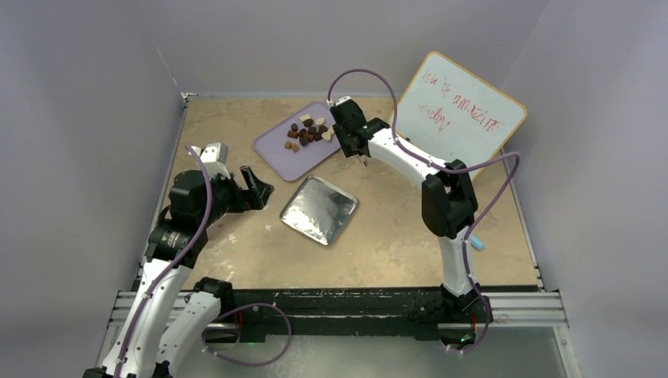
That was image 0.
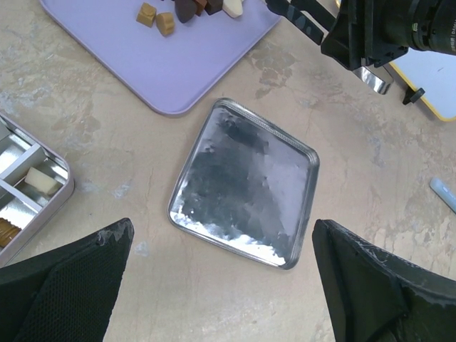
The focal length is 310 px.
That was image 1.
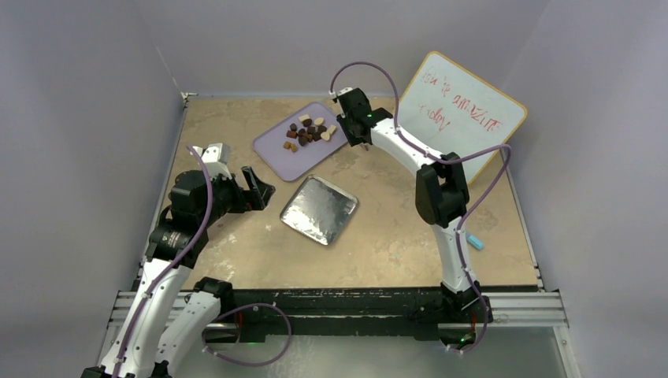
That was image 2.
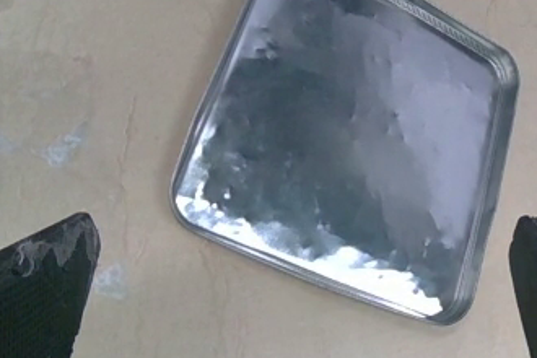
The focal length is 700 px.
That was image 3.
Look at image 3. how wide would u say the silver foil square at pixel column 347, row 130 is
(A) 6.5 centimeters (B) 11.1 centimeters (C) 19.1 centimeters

C

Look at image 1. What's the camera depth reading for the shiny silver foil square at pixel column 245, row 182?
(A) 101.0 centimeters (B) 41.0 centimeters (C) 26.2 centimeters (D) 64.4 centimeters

B

